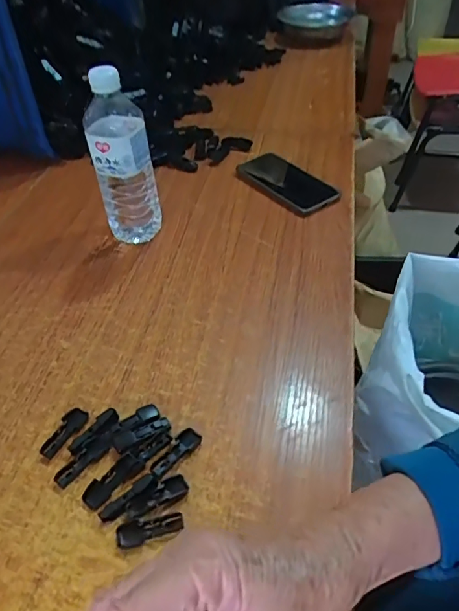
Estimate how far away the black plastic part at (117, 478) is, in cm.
40.2
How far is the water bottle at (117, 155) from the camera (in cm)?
59.5
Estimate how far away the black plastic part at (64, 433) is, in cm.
44.2
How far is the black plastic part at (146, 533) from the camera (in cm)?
37.5
